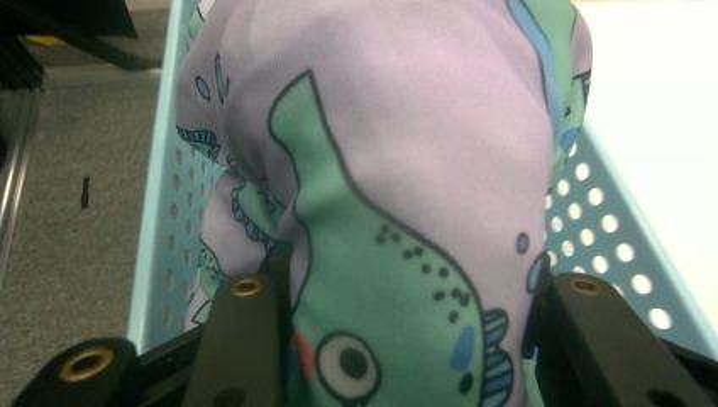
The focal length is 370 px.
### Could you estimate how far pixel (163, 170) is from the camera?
0.155 meters

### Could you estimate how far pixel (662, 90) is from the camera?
0.328 meters

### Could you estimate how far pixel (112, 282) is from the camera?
0.981 meters

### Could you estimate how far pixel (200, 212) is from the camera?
0.190 meters

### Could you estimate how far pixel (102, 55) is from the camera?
1.203 meters

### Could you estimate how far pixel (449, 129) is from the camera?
0.064 meters

